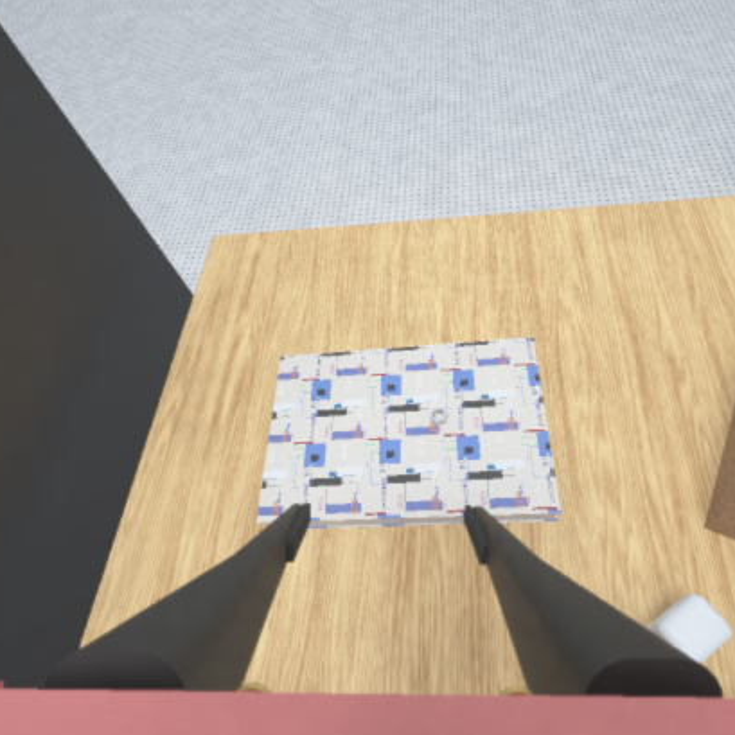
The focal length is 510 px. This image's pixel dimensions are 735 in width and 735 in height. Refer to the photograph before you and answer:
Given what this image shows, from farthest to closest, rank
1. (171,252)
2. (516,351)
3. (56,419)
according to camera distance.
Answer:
1. (171,252)
2. (56,419)
3. (516,351)

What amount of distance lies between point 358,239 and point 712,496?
1.344 ft

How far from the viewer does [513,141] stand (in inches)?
65.98

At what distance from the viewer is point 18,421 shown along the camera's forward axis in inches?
17.72

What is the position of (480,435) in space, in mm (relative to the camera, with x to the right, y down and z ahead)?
(89, 54, 397)

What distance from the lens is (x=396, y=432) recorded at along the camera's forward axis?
0.413m

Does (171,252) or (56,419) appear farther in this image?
(171,252)

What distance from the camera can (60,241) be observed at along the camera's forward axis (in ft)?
1.661

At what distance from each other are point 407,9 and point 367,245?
2226 mm

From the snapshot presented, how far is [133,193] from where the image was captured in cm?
189.5

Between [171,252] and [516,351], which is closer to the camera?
[516,351]

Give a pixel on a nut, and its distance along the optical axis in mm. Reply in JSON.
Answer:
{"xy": [435, 412], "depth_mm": 412}

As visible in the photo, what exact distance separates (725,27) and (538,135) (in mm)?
849

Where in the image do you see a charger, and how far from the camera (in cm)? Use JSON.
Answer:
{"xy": [692, 628], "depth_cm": 28.9}

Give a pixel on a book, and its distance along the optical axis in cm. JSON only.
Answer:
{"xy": [390, 444], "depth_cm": 40.8}

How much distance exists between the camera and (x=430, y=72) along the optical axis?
1980 millimetres

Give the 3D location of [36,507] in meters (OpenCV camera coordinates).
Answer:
(-0.289, 0.124, 0.462)

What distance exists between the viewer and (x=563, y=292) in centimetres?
48.3

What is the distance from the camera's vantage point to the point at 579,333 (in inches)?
17.92

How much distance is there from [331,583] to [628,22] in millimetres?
2345
